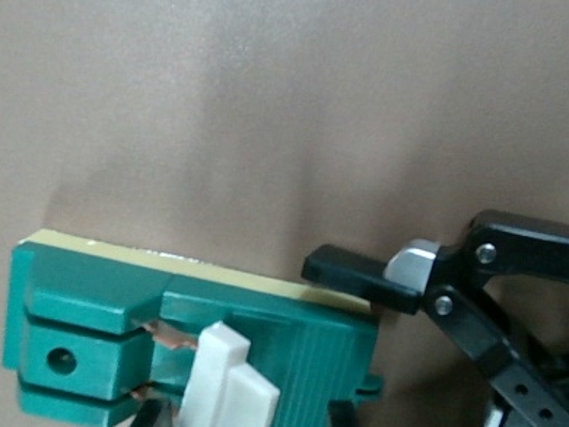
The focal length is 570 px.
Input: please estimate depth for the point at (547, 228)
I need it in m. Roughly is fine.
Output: 0.15m
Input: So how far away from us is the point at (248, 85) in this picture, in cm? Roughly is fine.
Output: 18cm
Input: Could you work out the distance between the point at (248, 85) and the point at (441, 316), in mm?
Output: 94mm
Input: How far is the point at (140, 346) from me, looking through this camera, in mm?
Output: 165mm
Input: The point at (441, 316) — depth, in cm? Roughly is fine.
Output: 16cm
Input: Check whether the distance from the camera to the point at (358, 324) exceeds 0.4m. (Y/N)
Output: N
